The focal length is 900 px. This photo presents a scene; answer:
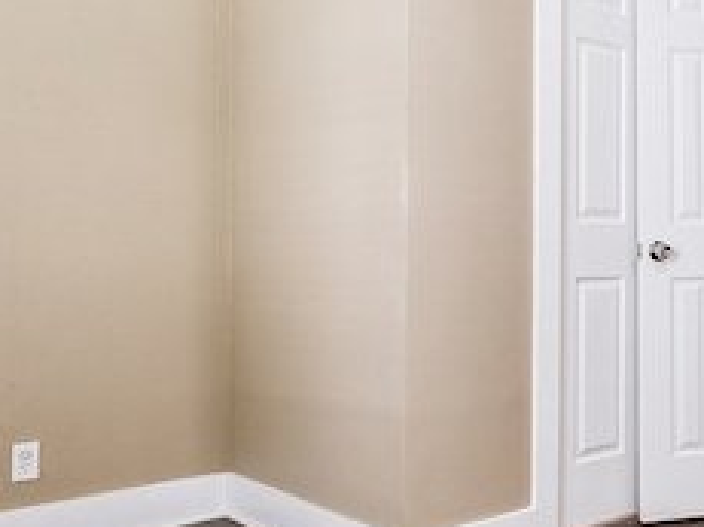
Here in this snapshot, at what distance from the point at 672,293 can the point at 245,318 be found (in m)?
1.64

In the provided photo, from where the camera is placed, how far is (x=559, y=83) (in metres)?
3.02

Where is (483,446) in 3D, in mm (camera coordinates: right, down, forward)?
(438, 591, 2891)

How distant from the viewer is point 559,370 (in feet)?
10.0

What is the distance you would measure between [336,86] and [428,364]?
0.98 metres

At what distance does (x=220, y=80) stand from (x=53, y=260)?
36.7 inches

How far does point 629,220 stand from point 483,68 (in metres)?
0.85

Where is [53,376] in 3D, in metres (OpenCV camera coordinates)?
(-0.97, 0.38, 3.33)

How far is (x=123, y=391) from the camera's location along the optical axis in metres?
3.48

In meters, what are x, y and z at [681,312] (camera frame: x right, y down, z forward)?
(1.24, 0.19, 3.22)

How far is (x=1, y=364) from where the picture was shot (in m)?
3.24

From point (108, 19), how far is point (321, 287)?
1245 millimetres

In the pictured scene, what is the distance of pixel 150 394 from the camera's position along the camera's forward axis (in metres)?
3.54

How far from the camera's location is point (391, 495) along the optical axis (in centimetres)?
279

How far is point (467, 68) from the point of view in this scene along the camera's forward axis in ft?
9.36

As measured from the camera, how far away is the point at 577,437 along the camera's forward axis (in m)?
3.11

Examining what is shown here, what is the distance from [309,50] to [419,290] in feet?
3.29

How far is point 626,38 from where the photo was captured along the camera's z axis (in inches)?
127
